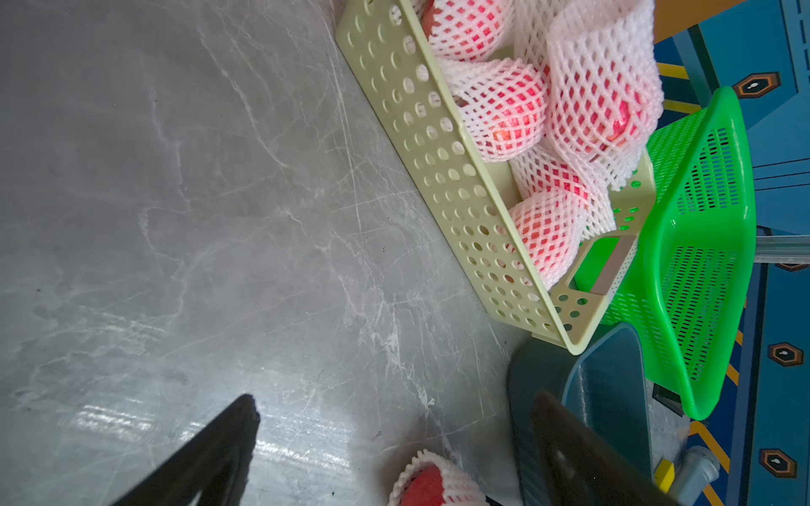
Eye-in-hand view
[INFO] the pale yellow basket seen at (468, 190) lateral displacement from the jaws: right: 1.9 in
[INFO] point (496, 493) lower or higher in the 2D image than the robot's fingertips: lower
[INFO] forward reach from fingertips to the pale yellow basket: 4.9 in
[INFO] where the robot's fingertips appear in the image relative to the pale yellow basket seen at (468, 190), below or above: below
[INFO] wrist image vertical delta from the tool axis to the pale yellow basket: up: 1.4 in
